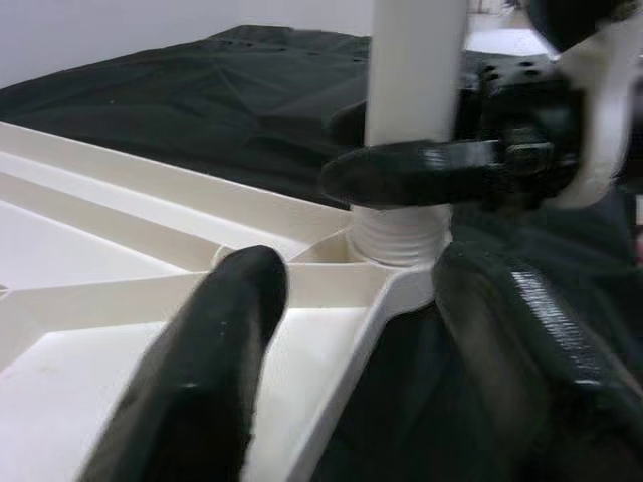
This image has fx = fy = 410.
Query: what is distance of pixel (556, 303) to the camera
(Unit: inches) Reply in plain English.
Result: Maybe 2.6 inches.
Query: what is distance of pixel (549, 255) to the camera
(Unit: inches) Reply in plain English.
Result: Maybe 10.0 inches.
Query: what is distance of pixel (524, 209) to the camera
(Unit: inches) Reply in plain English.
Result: Maybe 6.4 inches.
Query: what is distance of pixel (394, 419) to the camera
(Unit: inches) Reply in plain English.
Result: Maybe 6.4 inches.
